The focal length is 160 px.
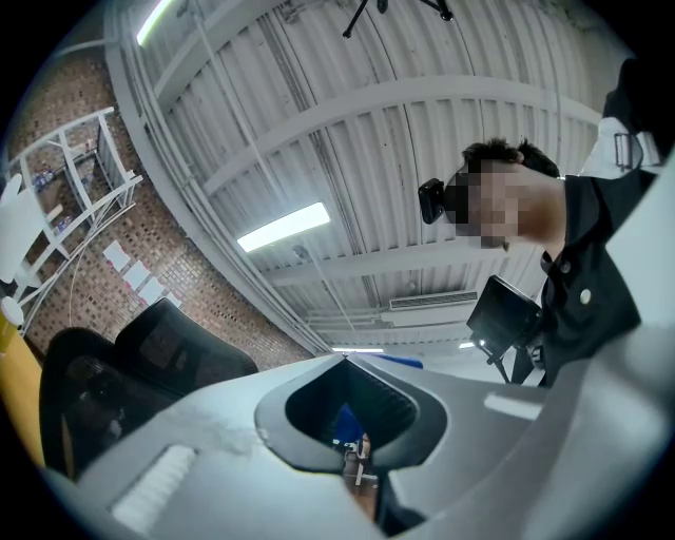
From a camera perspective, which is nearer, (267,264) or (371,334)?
(267,264)

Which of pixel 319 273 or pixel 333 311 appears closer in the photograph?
pixel 319 273

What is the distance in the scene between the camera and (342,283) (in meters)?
2.618

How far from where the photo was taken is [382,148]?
1.265m

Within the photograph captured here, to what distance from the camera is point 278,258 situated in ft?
8.253

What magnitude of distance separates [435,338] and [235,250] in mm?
4433

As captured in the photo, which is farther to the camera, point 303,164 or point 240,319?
point 240,319

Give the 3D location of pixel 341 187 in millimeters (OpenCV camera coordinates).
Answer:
(-5, -920, 1600)

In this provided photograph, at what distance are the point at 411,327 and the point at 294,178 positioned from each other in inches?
119.87

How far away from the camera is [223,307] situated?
79.69 inches

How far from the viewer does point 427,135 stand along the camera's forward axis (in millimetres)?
1085

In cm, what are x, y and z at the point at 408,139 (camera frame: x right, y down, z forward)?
(61.7, -122.4, 115.6)

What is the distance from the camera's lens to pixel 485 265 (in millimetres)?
1851

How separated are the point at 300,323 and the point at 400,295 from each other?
6.554ft

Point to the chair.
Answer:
[159, 349]

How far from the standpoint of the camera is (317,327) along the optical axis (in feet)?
11.069

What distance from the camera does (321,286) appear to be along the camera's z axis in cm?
273.3

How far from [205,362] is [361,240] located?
6.402ft
